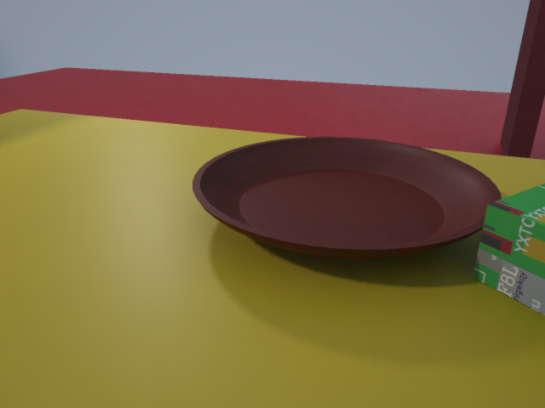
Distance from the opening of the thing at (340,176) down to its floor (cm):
1.8
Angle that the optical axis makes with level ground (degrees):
24
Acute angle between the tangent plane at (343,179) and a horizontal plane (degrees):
0
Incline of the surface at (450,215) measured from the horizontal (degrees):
29
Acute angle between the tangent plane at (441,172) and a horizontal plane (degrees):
38
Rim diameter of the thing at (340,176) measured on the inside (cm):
17.7
